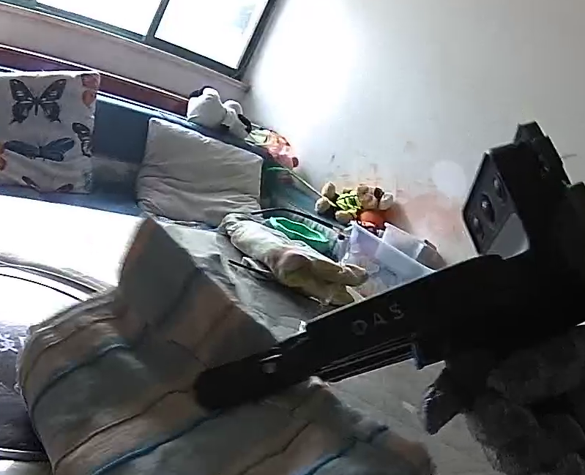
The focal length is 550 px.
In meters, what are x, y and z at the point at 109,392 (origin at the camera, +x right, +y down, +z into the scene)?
(-0.084, 0.070, 0.231)

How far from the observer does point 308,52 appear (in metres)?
3.018

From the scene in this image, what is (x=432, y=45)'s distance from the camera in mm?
2432

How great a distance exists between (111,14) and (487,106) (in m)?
2.006

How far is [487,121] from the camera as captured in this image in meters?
2.180

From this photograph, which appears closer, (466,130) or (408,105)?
(466,130)

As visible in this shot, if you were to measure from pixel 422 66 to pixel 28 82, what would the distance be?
67.24 inches

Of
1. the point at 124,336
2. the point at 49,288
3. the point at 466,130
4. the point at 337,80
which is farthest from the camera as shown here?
the point at 337,80

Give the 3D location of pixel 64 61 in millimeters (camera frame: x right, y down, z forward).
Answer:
(-1061, -909, 2394)

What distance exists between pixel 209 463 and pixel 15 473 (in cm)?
11.8

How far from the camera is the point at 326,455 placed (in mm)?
196

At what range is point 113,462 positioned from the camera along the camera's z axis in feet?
0.664

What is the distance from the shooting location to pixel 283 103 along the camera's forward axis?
3082mm

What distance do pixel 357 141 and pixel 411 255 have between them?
82.3cm

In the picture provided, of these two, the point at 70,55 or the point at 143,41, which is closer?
the point at 70,55

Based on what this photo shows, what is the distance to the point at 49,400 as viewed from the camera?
0.772 feet

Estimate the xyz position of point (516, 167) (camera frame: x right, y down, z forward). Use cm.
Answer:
(9.5, -3.3, 21.7)

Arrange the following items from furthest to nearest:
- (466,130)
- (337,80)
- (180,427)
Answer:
(337,80) → (466,130) → (180,427)

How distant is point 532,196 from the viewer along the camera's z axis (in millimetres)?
211

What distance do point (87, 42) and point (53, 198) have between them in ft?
4.106

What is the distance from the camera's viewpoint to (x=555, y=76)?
1.982m

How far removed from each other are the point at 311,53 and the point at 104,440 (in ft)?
9.893

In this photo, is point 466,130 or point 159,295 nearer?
point 159,295
